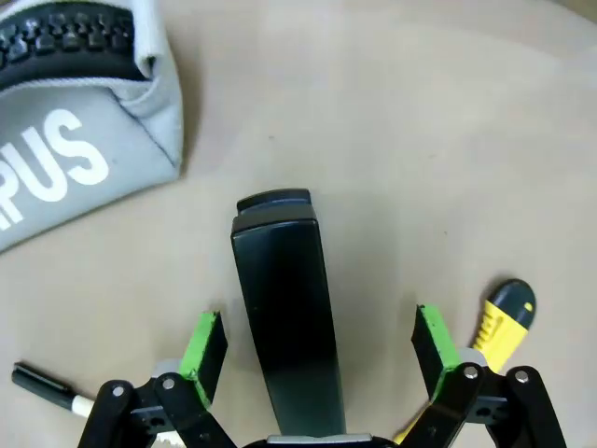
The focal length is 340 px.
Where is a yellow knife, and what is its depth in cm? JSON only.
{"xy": [504, 323], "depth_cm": 15.1}
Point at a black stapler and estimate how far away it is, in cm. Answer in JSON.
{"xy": [284, 307], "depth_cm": 11.2}
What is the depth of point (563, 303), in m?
0.167
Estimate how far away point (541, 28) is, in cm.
14.8
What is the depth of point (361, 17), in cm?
14.4
